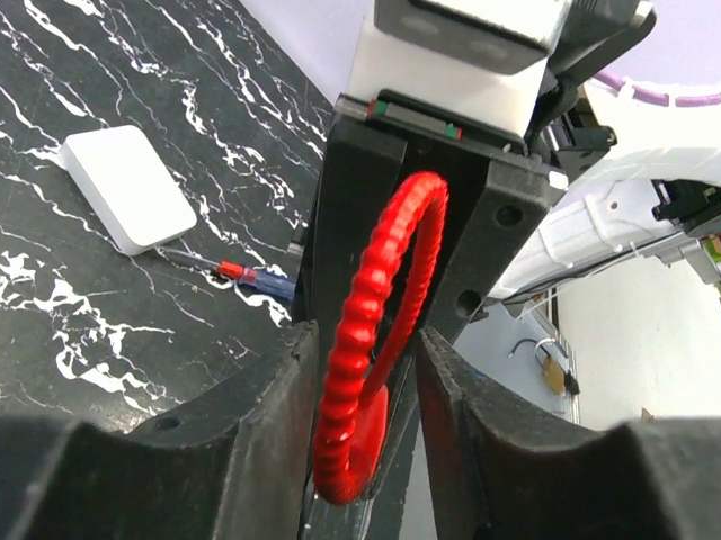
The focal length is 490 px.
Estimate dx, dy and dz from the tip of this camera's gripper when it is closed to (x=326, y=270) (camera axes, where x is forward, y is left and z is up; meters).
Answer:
(0.010, 0.012, 0.019)

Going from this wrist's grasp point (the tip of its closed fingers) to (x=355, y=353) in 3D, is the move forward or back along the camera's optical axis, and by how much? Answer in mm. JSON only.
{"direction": "back", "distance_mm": 49}

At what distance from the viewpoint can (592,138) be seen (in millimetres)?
274

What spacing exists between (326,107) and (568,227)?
0.409 m

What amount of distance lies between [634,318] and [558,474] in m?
3.167

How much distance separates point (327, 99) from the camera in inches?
29.12

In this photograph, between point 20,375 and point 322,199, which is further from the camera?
point 20,375

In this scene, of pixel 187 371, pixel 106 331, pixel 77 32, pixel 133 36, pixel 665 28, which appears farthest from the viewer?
pixel 665 28

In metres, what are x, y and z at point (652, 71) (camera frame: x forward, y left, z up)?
(0.634, -0.389, 0.264)

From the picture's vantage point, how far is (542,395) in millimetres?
892

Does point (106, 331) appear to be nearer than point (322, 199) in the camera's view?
No

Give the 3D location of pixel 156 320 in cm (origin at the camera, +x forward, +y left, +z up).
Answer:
(40.5, 16.9, -4.1)

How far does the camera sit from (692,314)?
2.576 meters

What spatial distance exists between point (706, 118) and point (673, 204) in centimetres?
12.5

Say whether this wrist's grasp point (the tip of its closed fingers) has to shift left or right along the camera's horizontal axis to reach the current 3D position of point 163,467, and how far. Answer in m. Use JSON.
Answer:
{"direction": "left", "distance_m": 0.019}

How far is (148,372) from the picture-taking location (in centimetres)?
38.3

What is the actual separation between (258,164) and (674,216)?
1.410ft

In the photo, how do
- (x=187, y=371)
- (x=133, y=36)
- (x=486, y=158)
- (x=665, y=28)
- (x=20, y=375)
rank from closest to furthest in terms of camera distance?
(x=486, y=158)
(x=20, y=375)
(x=187, y=371)
(x=133, y=36)
(x=665, y=28)

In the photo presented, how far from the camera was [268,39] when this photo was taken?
26.98 inches

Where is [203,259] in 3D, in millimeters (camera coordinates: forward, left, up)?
(451, 144, 10)

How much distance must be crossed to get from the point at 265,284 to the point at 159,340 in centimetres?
12.3

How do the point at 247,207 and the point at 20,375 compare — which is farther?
the point at 247,207

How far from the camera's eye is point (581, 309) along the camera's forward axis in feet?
10.098

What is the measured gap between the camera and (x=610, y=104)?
0.291 meters

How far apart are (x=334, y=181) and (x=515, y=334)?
826mm

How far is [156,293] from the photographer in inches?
16.29

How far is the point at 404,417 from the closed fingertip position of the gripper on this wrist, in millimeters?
41
